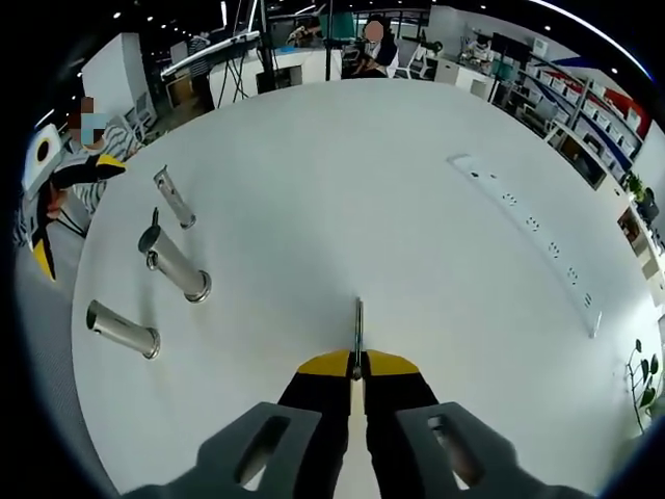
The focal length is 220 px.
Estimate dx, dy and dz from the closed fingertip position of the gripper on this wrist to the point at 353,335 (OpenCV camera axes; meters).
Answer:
(0.001, -0.011, 0.006)

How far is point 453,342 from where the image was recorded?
12.8 centimetres

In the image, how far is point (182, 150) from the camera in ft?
0.871

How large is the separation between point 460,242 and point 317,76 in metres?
2.018

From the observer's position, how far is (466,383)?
11.2 centimetres

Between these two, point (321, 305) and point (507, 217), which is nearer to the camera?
point (321, 305)

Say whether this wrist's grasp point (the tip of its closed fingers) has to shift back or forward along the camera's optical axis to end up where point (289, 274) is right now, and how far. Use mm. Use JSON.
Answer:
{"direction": "forward", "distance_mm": 27}

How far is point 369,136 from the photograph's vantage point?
26.5cm

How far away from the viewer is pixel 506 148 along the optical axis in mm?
307

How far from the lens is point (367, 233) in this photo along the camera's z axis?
17.4 centimetres

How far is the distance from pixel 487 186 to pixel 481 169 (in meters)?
0.038

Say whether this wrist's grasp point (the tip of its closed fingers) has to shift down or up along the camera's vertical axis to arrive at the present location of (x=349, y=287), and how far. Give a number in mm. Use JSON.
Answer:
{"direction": "up", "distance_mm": 39}

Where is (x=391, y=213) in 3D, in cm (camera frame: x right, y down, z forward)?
(3.9, -3.6, 18.7)

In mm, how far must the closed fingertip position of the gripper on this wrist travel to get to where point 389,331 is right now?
28

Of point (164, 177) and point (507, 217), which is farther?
point (507, 217)

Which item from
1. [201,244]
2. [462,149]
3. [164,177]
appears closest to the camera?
[164,177]

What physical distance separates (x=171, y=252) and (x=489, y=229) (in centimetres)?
26.1

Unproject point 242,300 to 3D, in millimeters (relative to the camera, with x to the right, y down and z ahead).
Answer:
(-72, 33, 140)

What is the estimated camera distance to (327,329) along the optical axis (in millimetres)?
133

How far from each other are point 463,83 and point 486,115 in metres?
2.800

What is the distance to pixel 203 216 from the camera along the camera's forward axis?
182mm

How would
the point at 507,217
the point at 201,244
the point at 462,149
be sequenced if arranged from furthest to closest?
the point at 462,149 → the point at 507,217 → the point at 201,244

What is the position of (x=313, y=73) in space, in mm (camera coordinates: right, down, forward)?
(-283, -1561, 1402)

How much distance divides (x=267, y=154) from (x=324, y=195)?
111mm

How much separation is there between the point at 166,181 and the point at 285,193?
0.370 feet

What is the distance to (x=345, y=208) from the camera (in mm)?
188
